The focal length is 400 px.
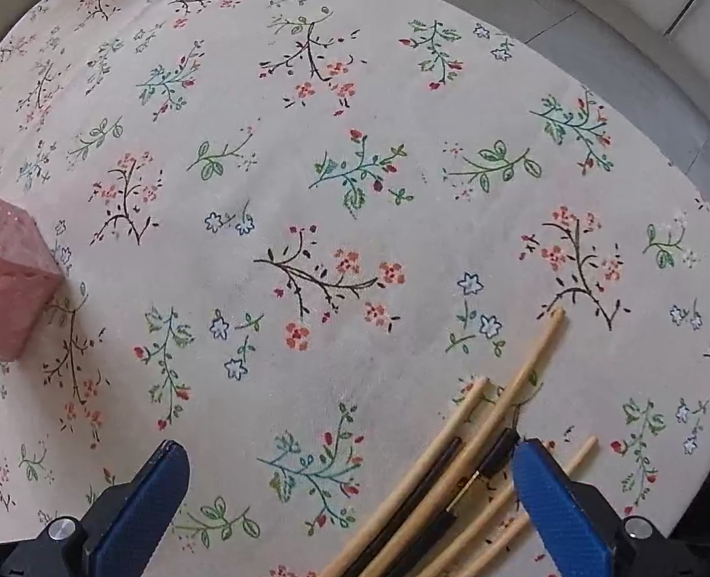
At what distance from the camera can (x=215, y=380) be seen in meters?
0.160

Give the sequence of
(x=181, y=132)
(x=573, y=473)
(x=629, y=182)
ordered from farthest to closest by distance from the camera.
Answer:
(x=181, y=132) > (x=629, y=182) > (x=573, y=473)

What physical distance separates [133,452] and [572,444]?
0.649 feet

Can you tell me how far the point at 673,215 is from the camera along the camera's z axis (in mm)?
155

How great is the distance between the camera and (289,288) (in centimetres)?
16.4

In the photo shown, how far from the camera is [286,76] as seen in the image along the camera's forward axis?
0.606 feet

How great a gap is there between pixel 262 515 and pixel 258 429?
0.039 metres

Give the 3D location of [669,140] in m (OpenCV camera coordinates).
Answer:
(0.463, -0.239, 0.435)

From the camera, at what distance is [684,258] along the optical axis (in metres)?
0.151

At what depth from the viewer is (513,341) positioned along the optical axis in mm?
153

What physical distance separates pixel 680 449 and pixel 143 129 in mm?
322

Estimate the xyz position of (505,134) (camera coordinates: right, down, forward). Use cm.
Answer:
(6.9, -7.3, 16.9)

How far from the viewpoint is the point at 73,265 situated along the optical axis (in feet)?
0.586

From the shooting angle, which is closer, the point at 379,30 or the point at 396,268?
the point at 396,268

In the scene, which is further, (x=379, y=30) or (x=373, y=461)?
(x=379, y=30)

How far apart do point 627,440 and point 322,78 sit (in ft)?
0.731

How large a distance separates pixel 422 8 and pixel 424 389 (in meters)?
0.205

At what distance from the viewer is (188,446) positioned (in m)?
0.156

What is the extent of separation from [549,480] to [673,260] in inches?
5.60

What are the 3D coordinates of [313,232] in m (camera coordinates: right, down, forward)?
(-0.017, -0.024, 0.168)

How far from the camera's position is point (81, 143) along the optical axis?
193 mm

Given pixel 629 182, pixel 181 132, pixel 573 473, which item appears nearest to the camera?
pixel 573 473

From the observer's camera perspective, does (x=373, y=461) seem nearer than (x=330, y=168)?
Yes
